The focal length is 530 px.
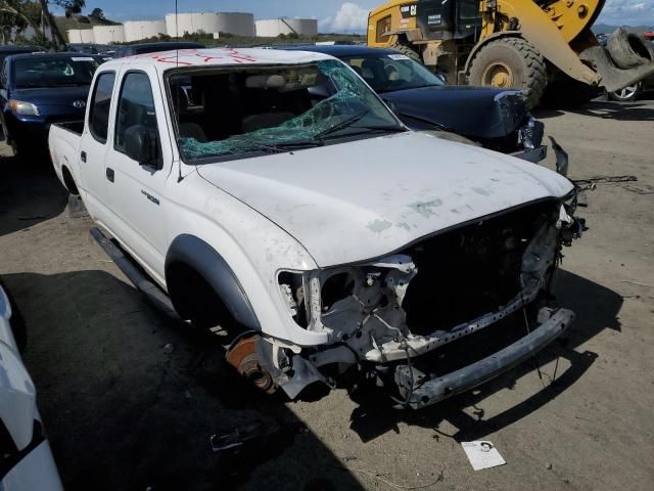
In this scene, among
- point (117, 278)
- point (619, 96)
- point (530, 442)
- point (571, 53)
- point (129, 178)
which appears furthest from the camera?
point (619, 96)

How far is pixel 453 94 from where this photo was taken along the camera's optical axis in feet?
22.5

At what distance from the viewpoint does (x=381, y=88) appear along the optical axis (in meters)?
7.50

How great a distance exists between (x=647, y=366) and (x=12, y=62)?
1051cm

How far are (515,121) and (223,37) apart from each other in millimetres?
56543

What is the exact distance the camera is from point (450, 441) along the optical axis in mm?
2760

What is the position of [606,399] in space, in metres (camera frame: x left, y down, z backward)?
(-1.59, 0.87, -2.99)

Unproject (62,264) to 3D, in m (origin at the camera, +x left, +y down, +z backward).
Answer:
(2.55, 0.18, -5.10)

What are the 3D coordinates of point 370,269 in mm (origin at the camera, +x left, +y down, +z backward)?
(-193, 106, -2338)

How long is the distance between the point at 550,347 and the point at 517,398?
2.03 ft

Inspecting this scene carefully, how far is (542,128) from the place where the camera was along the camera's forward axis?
6.74m

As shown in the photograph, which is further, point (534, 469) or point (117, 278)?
point (117, 278)

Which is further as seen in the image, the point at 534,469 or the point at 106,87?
the point at 106,87

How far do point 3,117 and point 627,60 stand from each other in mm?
11684

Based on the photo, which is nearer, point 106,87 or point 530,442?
point 530,442

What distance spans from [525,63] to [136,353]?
9729 mm

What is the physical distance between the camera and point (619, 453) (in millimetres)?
2627

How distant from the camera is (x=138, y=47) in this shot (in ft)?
41.9

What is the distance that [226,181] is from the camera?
2.85 metres

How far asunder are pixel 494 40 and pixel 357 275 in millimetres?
10526

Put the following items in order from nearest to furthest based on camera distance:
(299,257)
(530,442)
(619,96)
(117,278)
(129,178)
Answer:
(299,257) → (530,442) → (129,178) → (117,278) → (619,96)

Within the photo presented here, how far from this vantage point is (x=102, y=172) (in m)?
4.07

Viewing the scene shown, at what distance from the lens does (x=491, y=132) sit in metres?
6.36
